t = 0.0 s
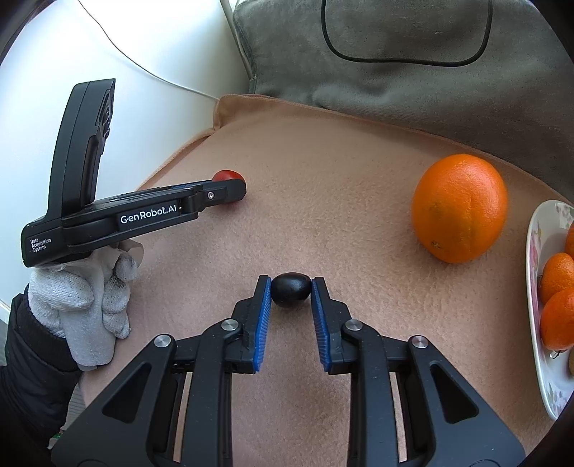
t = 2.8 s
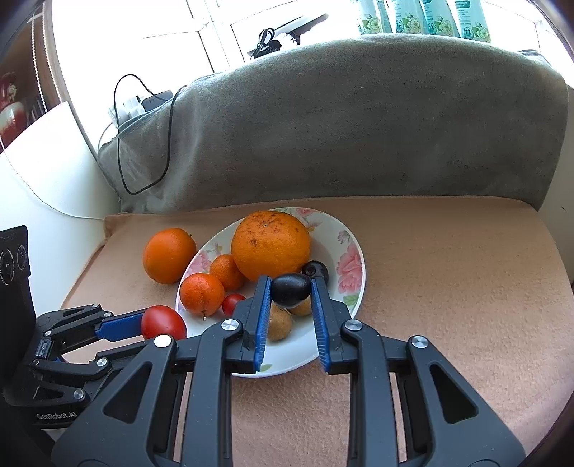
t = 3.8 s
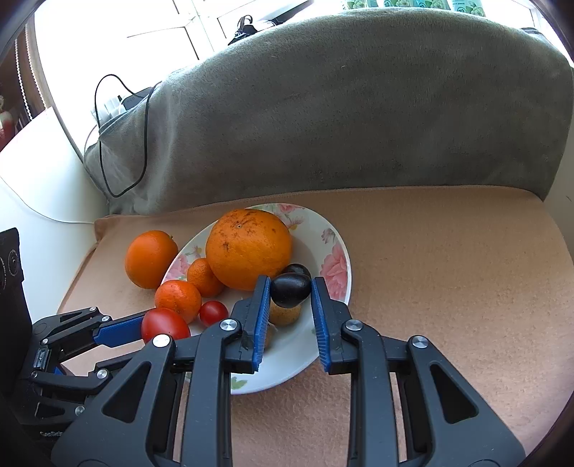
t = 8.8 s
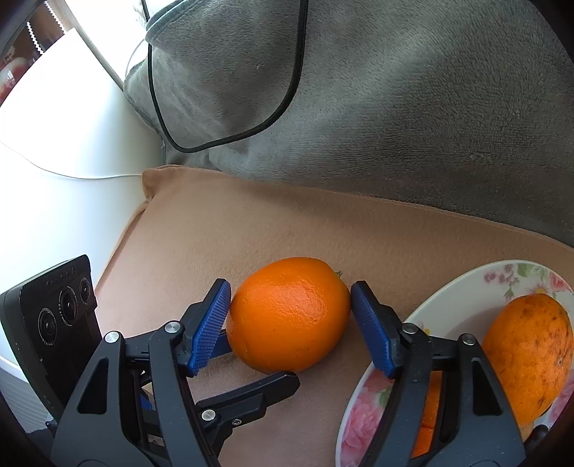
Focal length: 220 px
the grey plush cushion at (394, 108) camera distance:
0.077 m
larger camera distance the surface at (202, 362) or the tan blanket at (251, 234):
The tan blanket at (251, 234)
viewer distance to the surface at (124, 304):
0.233 m
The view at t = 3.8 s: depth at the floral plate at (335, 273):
0.152 m
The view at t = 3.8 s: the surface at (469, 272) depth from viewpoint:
0.129 m
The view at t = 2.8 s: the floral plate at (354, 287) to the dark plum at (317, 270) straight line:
0.036 m
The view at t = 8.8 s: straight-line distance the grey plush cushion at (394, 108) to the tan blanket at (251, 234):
0.161 m
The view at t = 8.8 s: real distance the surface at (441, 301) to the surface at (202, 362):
0.116 m
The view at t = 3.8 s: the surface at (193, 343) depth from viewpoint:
0.070 m
